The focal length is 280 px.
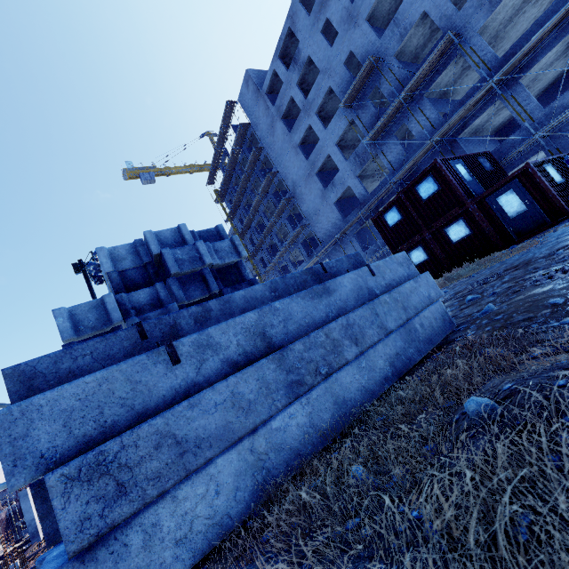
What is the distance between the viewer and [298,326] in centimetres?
246

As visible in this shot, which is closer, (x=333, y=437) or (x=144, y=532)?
(x=144, y=532)

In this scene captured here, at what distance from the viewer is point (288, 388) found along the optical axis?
211 centimetres

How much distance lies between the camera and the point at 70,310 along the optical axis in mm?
3150

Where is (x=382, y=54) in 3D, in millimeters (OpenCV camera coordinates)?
(7467, -17469, 21625)

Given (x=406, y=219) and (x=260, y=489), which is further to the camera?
(x=406, y=219)

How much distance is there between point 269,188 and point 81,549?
129ft

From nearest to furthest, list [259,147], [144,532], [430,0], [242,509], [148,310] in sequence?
[144,532] < [242,509] < [148,310] < [430,0] < [259,147]

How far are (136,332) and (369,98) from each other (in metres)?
27.9

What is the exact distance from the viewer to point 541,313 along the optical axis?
7.74ft

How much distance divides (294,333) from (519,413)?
1573mm

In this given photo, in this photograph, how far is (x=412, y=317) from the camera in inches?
126

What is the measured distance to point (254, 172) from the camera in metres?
39.9

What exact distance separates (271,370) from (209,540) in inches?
39.1

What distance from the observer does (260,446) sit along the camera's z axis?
186 cm

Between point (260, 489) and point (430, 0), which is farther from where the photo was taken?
point (430, 0)

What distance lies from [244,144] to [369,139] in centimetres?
2254

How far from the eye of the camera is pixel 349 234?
2973 centimetres

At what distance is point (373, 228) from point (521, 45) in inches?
702

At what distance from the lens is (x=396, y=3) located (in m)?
22.5

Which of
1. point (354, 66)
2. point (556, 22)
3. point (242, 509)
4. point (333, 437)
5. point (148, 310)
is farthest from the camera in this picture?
point (354, 66)

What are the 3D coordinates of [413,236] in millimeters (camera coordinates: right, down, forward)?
(7126, -2620, 15672)

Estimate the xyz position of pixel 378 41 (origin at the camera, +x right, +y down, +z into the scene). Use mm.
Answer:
(7119, -18456, 21594)
